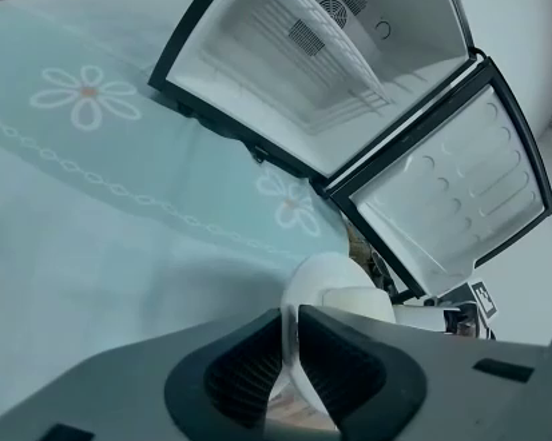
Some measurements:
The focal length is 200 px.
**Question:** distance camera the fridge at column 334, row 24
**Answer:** approximately 22.1 centimetres

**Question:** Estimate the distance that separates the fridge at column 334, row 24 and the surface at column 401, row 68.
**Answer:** approximately 23.0 centimetres

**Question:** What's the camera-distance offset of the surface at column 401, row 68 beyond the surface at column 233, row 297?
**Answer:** approximately 14.0 centimetres

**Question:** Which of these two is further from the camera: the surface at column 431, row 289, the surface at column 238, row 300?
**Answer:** the surface at column 431, row 289

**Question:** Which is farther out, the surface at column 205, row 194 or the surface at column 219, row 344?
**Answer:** the surface at column 205, row 194

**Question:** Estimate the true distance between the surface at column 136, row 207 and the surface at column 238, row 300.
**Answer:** approximately 13.2 centimetres

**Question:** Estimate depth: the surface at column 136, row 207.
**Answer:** approximately 17.3 centimetres

